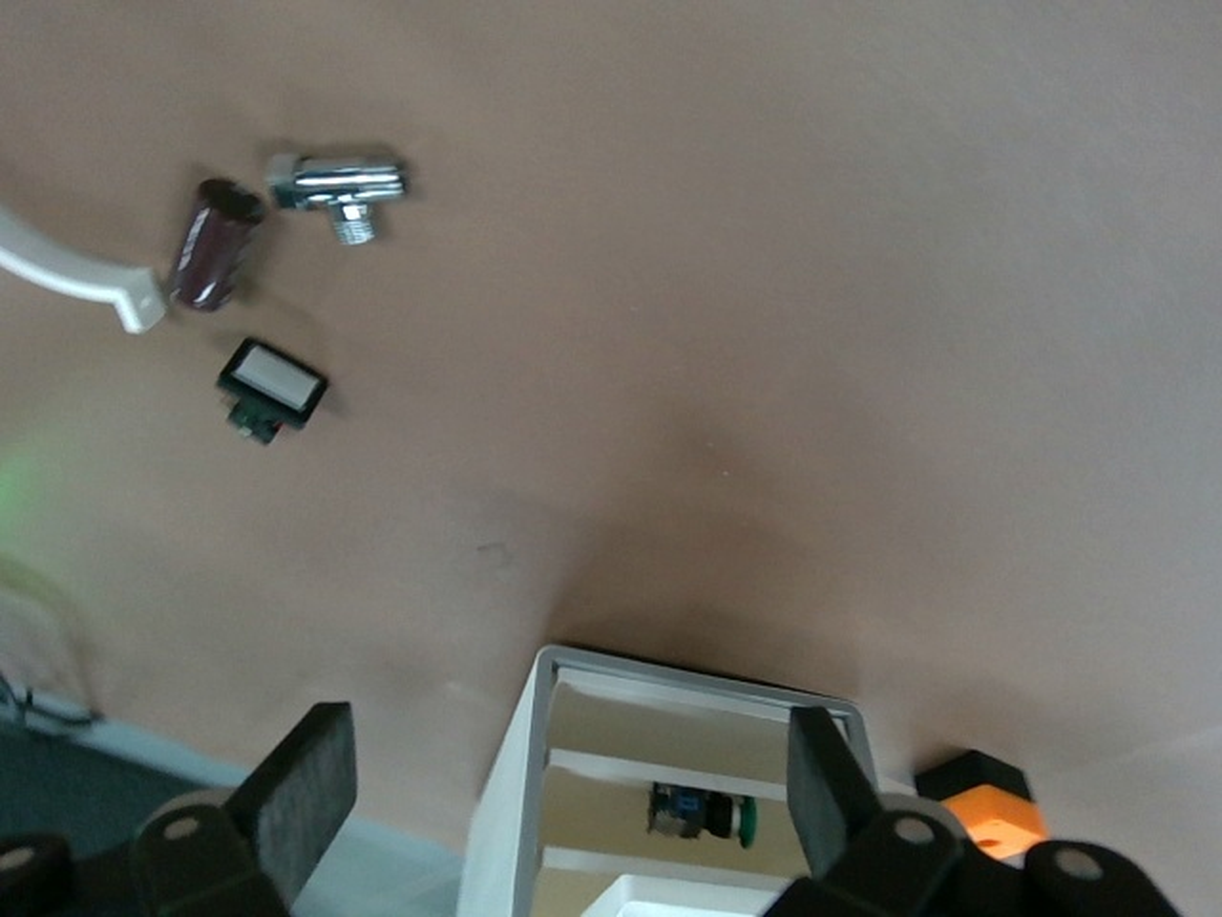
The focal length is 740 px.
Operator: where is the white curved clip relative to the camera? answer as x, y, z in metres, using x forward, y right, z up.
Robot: (0.368, -0.270, 0.096)
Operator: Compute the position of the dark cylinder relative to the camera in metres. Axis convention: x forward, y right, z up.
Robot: (0.333, -0.177, 0.114)
